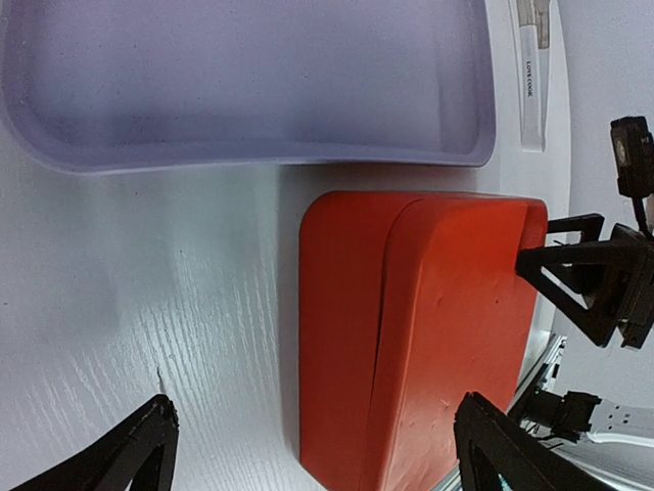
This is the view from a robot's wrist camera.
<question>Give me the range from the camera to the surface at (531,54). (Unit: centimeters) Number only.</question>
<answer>31.5</answer>
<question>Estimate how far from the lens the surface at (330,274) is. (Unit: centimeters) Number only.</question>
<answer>14.9</answer>
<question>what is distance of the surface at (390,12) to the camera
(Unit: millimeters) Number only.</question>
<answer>174</answer>
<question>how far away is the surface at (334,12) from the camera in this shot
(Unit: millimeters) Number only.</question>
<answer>150</answer>
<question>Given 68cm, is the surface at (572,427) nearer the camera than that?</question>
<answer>Yes</answer>
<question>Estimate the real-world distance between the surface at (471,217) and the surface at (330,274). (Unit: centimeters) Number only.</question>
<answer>6.6</answer>
